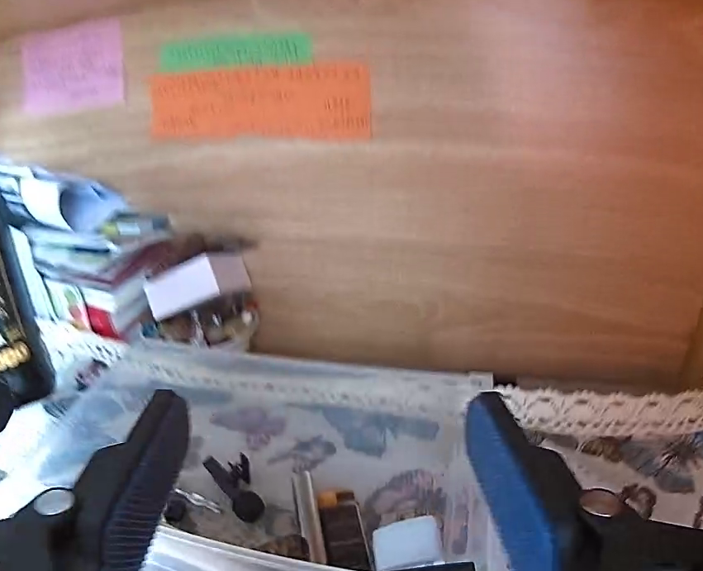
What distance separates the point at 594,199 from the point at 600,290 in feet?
0.27

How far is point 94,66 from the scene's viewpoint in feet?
1.38

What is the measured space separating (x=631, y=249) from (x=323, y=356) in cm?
30.5

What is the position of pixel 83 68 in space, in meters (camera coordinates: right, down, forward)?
(-0.265, -0.217, 0.425)

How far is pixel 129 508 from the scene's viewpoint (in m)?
0.08

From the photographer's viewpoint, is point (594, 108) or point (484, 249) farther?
point (484, 249)

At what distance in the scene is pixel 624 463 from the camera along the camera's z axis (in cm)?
32.8

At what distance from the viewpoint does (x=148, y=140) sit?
0.45 meters

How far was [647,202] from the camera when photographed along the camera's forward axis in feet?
1.21

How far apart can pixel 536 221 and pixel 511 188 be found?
3.5 cm

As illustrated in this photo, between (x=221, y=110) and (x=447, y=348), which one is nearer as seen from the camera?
(x=221, y=110)

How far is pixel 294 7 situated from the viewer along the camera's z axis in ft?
1.21

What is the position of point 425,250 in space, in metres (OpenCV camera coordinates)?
(0.064, -0.030, 0.435)

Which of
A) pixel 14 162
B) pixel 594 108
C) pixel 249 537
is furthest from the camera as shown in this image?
pixel 14 162

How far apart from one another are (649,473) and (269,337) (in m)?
0.37

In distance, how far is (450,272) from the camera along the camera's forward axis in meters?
0.44

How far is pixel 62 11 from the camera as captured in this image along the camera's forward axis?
1.068 ft

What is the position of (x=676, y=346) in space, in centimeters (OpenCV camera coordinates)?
(30.6, 5.8, 40.8)

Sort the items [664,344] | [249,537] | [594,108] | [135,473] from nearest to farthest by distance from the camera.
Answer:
[135,473] → [249,537] → [594,108] → [664,344]

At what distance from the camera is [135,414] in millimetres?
381

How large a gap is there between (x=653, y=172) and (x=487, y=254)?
6.36 inches

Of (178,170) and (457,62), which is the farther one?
(178,170)

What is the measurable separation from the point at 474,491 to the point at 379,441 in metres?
0.08
